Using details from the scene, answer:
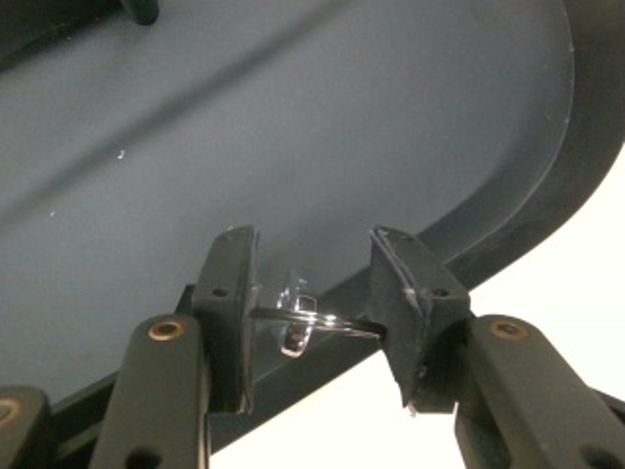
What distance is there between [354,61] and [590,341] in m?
0.15

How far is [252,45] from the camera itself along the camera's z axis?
15.6 cm

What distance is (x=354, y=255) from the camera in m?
0.17

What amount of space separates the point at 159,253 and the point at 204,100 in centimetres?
5.9

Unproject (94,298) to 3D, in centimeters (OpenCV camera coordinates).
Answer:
(-8.1, 2.4, 15.1)

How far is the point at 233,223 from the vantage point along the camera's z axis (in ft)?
0.52

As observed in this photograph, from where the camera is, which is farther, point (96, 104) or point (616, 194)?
point (616, 194)

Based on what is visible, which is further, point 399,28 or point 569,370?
point 399,28

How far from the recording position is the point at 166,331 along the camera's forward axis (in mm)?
71

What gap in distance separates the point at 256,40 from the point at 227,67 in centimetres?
1.5

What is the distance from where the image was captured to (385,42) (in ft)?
0.54

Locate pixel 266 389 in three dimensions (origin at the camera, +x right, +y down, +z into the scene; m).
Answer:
(-0.018, 0.058, 0.158)

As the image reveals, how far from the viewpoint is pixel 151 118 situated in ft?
0.49

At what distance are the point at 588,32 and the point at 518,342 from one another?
0.520ft

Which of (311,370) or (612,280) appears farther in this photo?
(612,280)

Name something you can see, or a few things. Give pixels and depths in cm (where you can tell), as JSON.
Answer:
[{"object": "tray", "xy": [153, 147], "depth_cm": 15.2}, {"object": "key ring", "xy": [309, 319]}]

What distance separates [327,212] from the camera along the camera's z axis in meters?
0.17

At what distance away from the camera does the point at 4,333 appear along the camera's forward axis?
0.479 feet
